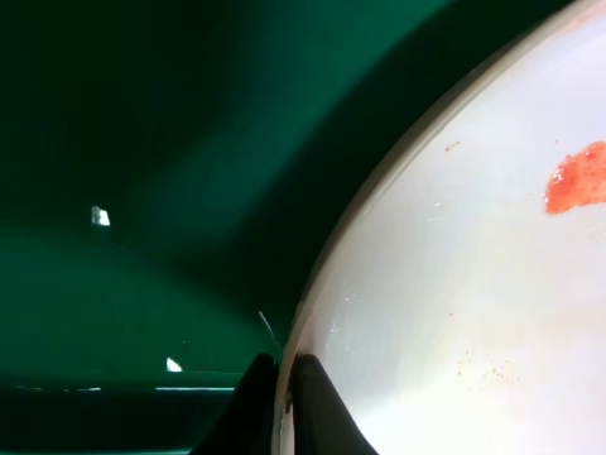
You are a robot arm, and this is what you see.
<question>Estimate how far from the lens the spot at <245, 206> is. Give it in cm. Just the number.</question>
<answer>8.6</answer>
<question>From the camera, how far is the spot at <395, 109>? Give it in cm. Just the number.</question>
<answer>8.0</answer>
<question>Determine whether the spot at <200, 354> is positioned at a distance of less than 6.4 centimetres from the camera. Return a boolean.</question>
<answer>False</answer>
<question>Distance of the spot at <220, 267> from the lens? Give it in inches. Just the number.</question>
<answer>3.7</answer>
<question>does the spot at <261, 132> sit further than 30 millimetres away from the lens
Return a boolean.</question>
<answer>True</answer>
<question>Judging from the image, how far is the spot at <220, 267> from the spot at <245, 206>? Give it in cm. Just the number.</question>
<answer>1.7</answer>
